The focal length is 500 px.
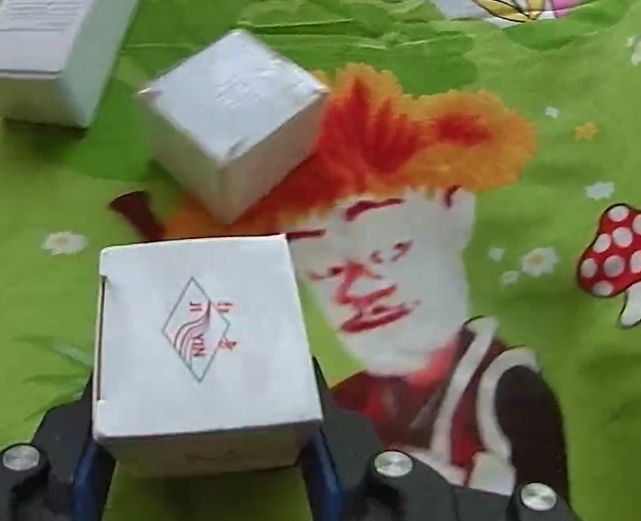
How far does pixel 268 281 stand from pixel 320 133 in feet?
0.31

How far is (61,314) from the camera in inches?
5.05

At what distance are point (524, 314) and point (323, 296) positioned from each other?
6.7 centimetres

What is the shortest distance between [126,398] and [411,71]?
162 mm

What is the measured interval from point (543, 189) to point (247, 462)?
5.14 inches

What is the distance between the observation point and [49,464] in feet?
0.23

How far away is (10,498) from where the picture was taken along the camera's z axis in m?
0.06

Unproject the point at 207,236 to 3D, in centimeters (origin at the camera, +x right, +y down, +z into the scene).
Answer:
(-3.5, -0.8, 15.5)

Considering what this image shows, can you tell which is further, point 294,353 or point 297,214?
point 297,214

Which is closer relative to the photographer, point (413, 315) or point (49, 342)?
point (49, 342)

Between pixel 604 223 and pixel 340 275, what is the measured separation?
0.09 m

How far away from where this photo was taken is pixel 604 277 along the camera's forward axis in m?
0.14

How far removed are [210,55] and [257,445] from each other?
0.380ft

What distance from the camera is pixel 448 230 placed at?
0.17m

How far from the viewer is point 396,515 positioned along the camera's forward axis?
7.2 cm

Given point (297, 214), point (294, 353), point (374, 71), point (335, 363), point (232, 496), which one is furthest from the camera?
point (374, 71)

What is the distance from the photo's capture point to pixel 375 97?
0.18 meters

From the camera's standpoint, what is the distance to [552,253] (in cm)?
15.4

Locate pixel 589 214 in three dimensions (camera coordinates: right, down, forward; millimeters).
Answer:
(92, -14, 151)

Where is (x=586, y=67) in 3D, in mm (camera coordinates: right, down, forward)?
(109, -71, 167)

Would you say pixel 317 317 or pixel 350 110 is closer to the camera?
pixel 317 317

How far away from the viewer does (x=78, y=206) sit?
0.15m

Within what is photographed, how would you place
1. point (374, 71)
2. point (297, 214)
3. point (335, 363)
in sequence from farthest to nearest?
1. point (374, 71)
2. point (297, 214)
3. point (335, 363)
